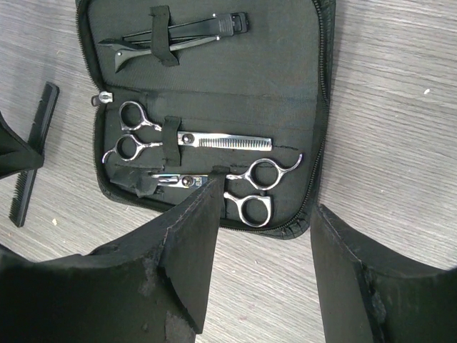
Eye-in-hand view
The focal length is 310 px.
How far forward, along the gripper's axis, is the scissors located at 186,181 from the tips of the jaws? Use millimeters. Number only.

78

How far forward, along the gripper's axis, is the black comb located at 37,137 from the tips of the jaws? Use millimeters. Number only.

154

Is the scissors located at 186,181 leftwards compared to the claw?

yes

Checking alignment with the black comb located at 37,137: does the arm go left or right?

left

